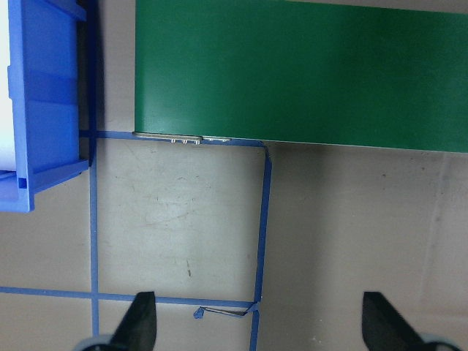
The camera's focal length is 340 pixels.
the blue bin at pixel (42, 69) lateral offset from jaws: Left: 21.8 cm.
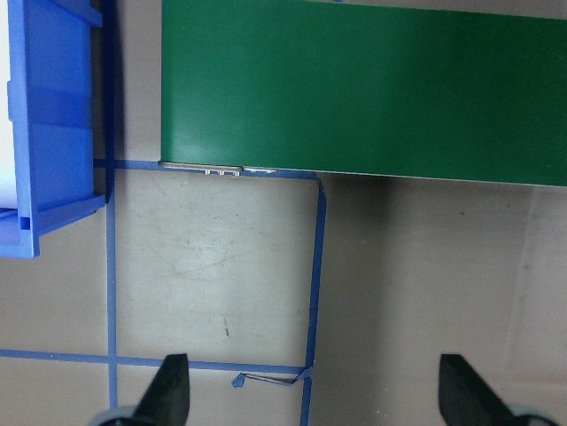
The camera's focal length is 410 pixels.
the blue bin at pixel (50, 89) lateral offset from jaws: Left: 22.0 cm.
